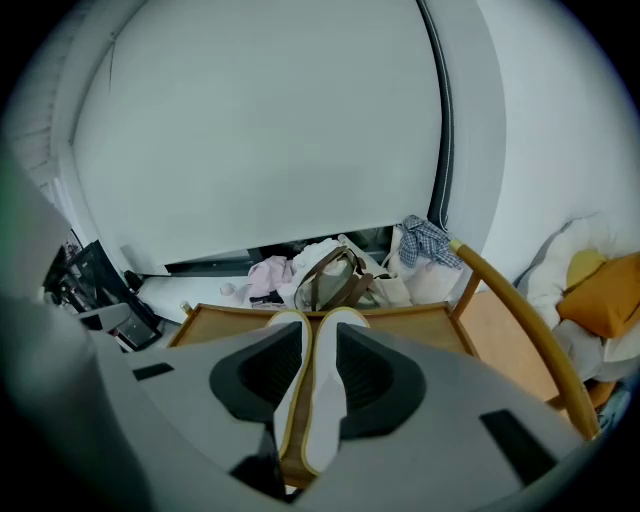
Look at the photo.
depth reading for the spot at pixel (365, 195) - 22.6 inches
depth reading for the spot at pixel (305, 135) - 17.3 inches
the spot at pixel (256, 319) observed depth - 12.4 inches
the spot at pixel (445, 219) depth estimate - 21.0 inches
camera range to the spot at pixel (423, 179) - 20.6 inches
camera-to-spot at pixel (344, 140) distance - 17.7 inches
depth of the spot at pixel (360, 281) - 17.3 inches
